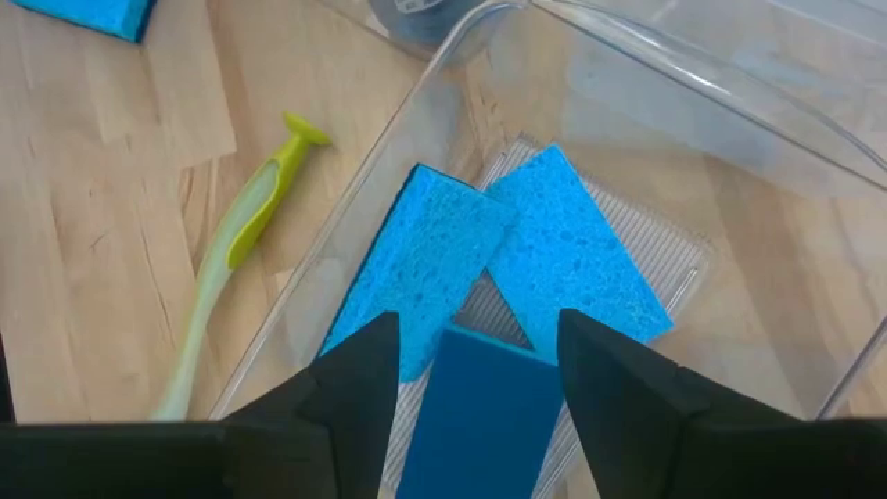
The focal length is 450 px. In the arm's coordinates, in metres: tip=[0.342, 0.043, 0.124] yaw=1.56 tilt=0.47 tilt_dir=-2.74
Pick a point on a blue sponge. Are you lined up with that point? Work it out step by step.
Blue sponge: pixel (561, 265)
Going straight down, the gripper lands at: (506, 305)
Offset right in the image ~ 0.026 m
Offset up in the image ~ 0.019 m
Image right, in the arm's axes = (cos(yaw), sin(yaw)) = (cos(1.56), sin(1.56)) = (0.011, 1.000)
Image up, in the arm's axes = (-sin(yaw), cos(yaw)) = (-1.000, 0.011)
Move = offset right * image right + offset up * image up = 0.026 * (0.011, 1.000) + 0.019 * (-1.000, 0.011) = (-0.019, 0.026) m
New position = tip + move = (0.342, 0.043) + (-0.019, 0.026) = (0.323, 0.069) m
Length of the move = sqrt((-0.019)**2 + 0.026**2) = 0.032 m
Lined up (within 0.02 m)? 0.032 >= 0.02, so no
